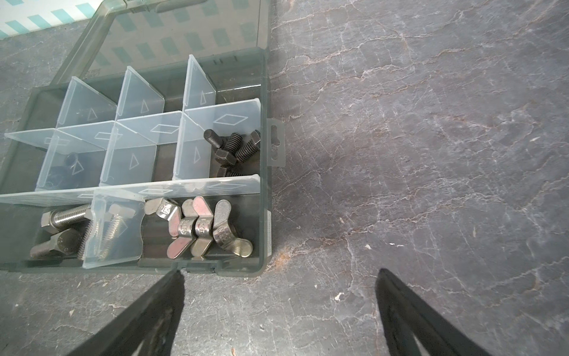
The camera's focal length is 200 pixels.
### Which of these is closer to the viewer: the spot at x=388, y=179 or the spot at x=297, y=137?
spot at x=388, y=179

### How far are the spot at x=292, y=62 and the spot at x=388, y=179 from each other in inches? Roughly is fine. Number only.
7

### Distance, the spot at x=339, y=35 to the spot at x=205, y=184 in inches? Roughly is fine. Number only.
9

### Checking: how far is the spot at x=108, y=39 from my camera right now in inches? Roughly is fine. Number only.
13

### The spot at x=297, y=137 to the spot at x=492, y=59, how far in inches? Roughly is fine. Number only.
8

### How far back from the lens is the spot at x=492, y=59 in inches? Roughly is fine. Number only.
8

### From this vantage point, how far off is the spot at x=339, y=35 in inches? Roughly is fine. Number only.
10

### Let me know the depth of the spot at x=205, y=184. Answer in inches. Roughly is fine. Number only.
6

